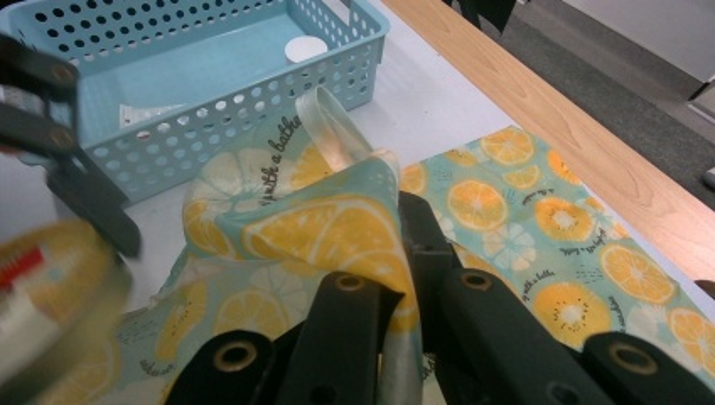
From the camera's viewpoint, is the spot at x=494, y=102 closer in than the spot at x=508, y=140? (Y/N)
N

What's the distance to the spot at x=618, y=238 from the camera position? Use meters. Just the number.
0.288

Which is farther from the spot the photo was taken from, the spot at x=26, y=110 or the spot at x=695, y=108?
spot at x=695, y=108

Does the spot at x=353, y=250 appear closer to the camera than the spot at x=333, y=36 in this picture? (Y/N)
Y

Distance, the spot at x=333, y=36 to the spot at x=508, y=140? Use meters. Just the number.
0.215

Any idea how far the spot at x=695, y=108 is from the spot at x=353, y=250? Use meters. Just the number.
1.694

